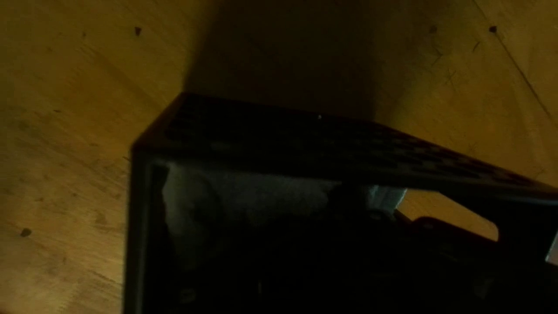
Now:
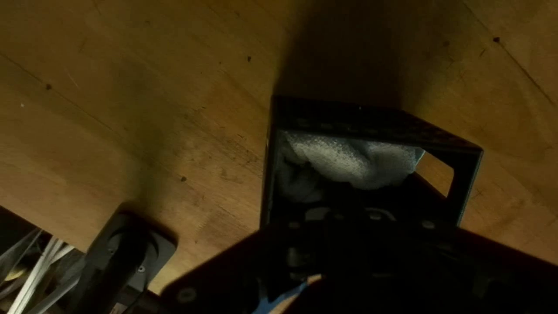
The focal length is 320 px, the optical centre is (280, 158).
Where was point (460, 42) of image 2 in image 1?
[450, 29]
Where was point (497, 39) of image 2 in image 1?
[493, 29]
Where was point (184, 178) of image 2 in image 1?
[26, 230]
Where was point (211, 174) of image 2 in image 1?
[77, 222]
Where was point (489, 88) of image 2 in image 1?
[481, 95]
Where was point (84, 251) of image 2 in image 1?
out of view
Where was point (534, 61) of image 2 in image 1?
[534, 61]
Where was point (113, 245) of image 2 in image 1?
out of view
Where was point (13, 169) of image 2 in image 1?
out of view
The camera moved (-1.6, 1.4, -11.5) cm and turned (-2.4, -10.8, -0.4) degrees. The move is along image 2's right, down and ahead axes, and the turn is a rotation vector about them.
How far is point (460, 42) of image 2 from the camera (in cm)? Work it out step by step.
In image 1: (450, 29)
Lens distortion: small
Without the rotation = (450, 29) rotated by (2.4, 10.8, 0.4) degrees = (543, -4)
Parallax in x = 543 - 460 = 83 px
Pixels from centre = 543 - 280 = 263 px
Depth = (focal length × move right - pixels from centre × move ahead) / parallax = (320 × (-1.6) - 263 × (-11.5)) / 83 = (-512 - (-3024.5)) / 83 = 2512.5 / 83 = 30.3 cm
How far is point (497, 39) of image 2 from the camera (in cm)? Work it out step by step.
In image 1: (493, 29)
Lens distortion: small
Without the rotation = (493, 29) rotated by (2.4, 10.8, 0.4) degrees = (601, -8)
Parallax in x = 601 - 497 = 104 px
Pixels from centre = 601 - 280 = 321 px
Depth = (focal length × move right - pixels from centre × move ahead) / parallax = (320 × (-1.6) - 321 × (-11.5)) / 104 = (-512 - (-3691.5)) / 104 = 3179.5 / 104 = 30.6 cm
